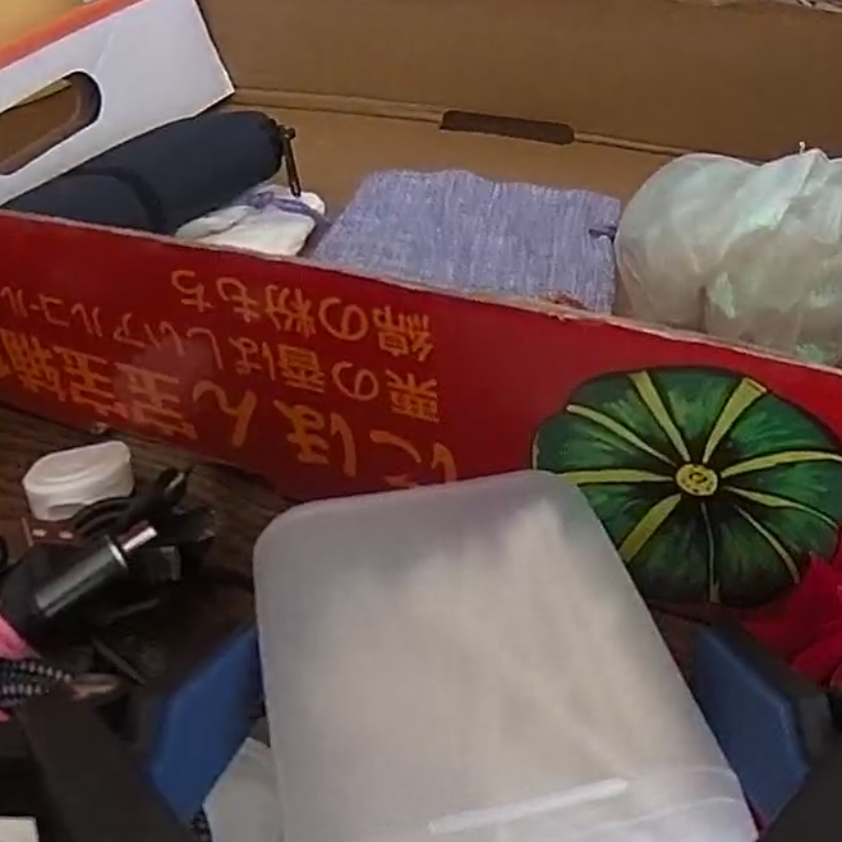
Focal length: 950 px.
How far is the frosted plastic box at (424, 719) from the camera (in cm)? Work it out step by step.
Physical size ≈ 5.4 cm
Endpoints: (271, 739), (688, 687)
Size in the image = sqrt((688 - 271)^2 + (739 - 687)^2) = 420 px
Distance = focal length * physical size / size in the image = 950 * 5.4 / 420 = 12.2 cm
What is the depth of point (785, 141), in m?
0.343
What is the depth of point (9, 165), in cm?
33.1
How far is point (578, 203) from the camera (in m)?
0.311
